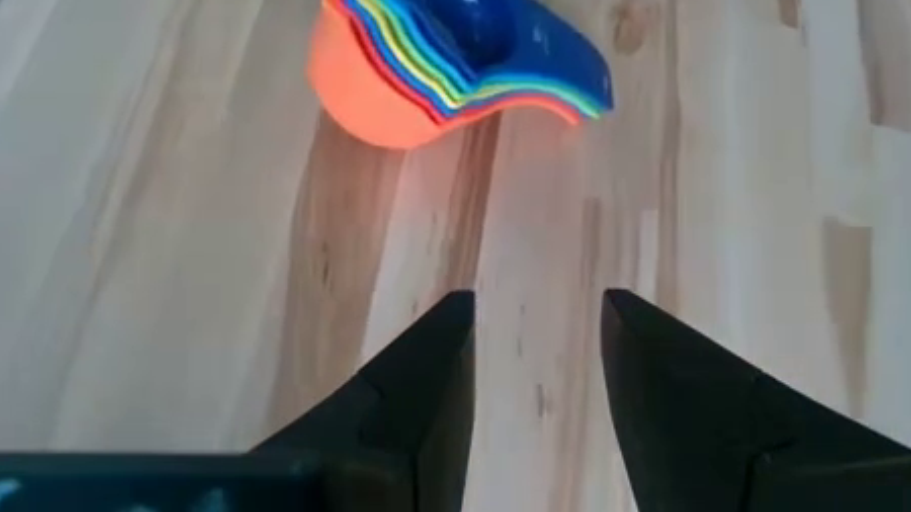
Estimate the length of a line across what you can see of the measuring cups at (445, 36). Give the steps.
Actual size ≈ 11.4 cm
Endpoints: (308, 59), (562, 18)
Size in pixels = √((562 − 308)² + (59 − 18)²) = 257 px
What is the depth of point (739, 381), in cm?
7.3
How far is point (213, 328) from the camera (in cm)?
27.4
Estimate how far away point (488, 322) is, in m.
0.298
